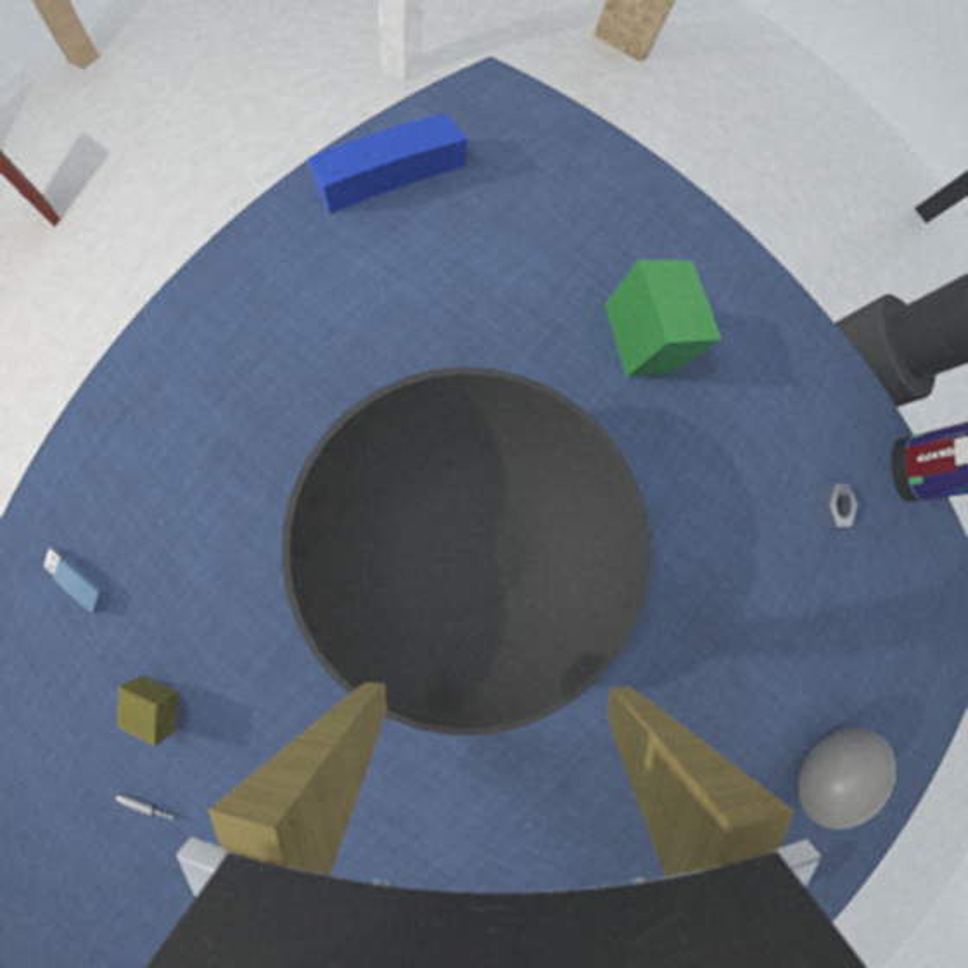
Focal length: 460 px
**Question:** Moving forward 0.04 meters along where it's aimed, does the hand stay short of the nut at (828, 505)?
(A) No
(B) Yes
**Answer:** B

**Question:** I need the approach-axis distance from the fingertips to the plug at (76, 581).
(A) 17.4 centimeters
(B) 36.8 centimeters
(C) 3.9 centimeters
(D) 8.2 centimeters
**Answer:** C

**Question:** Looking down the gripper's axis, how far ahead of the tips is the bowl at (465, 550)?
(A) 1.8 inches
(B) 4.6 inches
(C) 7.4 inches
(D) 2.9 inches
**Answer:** D

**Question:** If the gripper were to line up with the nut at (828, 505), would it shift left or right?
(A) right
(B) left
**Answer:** A

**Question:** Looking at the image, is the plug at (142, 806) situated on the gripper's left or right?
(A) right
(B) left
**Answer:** B

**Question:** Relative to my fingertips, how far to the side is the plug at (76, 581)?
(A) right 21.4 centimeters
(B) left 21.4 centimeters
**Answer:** B

